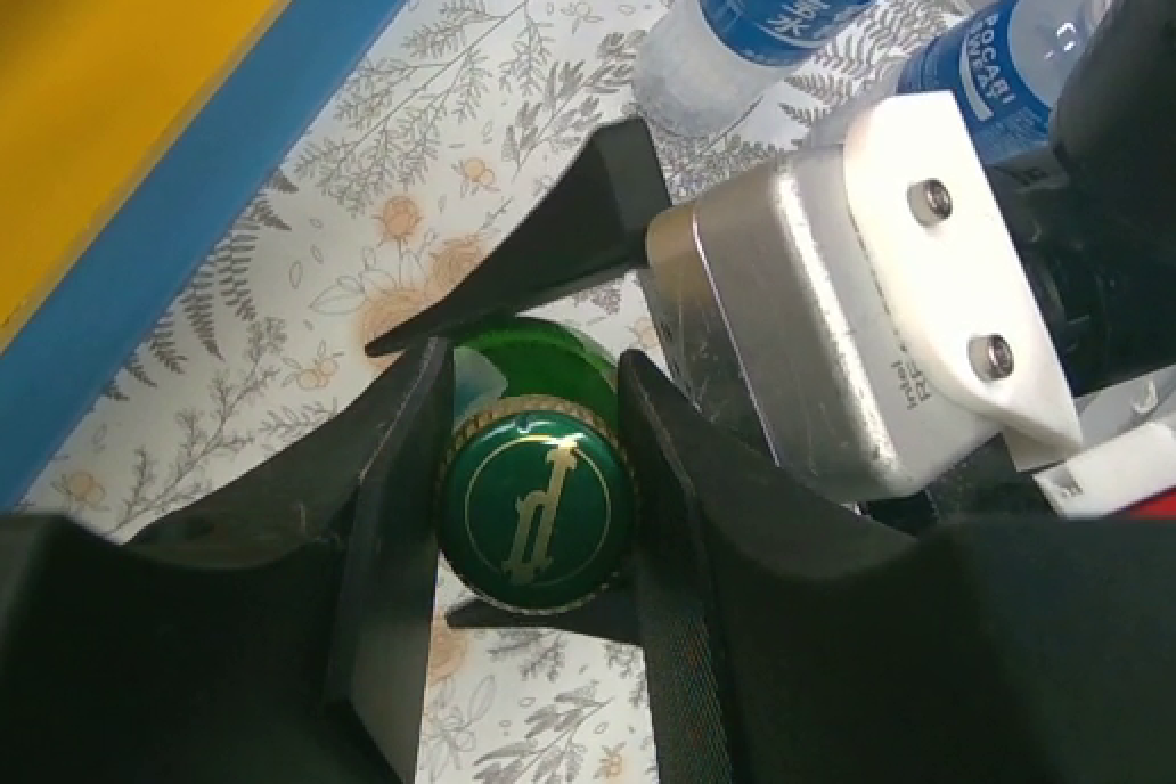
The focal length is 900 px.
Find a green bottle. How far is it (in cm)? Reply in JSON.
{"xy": [539, 495], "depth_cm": 10.9}
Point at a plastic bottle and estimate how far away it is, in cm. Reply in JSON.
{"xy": [1008, 58], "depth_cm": 32.5}
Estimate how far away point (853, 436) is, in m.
0.109
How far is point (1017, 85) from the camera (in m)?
0.324
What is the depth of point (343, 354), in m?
0.415
